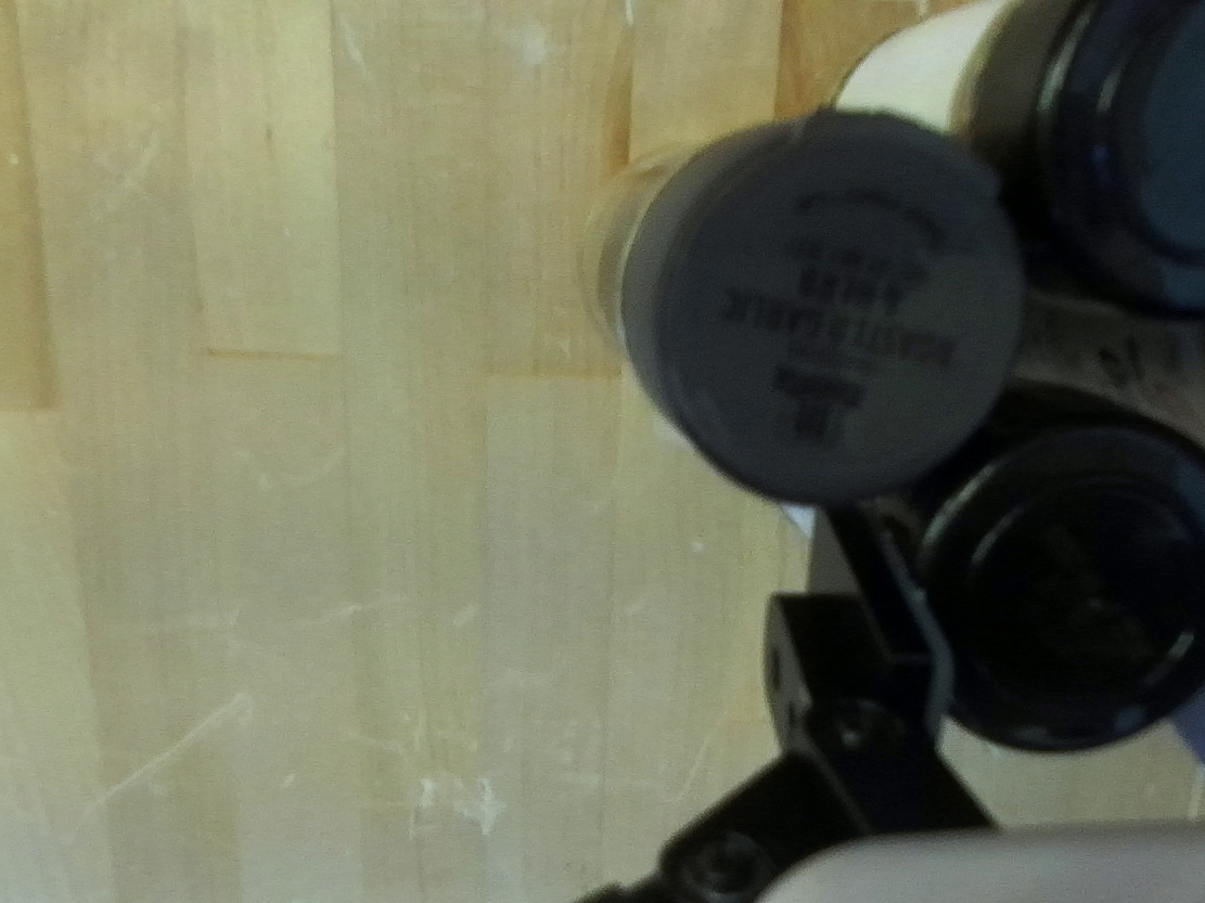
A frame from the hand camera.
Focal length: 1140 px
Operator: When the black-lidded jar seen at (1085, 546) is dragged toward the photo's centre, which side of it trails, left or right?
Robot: Right.
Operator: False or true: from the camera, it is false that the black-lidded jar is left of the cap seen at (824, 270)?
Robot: True.
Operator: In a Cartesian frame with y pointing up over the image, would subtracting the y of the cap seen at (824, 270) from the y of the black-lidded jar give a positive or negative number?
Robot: Negative.
